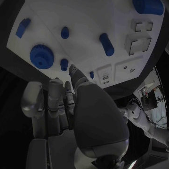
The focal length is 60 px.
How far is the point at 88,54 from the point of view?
0.14 m

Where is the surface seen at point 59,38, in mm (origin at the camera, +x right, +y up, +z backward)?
(-46, 69, -101)

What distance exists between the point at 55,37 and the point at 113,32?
11.1 cm

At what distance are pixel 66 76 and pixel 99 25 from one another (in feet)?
0.54

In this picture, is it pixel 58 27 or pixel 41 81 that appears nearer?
pixel 58 27

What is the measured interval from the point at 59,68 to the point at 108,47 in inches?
5.72

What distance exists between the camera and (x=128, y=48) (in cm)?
13.4

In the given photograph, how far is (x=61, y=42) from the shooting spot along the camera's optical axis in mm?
109

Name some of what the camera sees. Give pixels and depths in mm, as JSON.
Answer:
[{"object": "longer blue pin", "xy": [106, 43], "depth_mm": 98}, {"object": "short blue peg", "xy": [65, 32], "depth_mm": 84}, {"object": "blue gear", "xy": [40, 56], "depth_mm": 113}]

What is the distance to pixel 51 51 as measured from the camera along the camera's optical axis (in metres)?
0.13

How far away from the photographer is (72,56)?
0.461 ft

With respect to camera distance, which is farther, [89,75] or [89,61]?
[89,75]

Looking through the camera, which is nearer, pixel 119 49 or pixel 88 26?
pixel 88 26

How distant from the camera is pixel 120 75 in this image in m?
0.25

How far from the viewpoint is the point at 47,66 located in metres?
0.14

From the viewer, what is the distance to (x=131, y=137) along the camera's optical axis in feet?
2.98

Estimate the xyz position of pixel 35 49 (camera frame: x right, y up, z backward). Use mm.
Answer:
(-103, 63, -102)

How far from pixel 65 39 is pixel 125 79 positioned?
313 mm
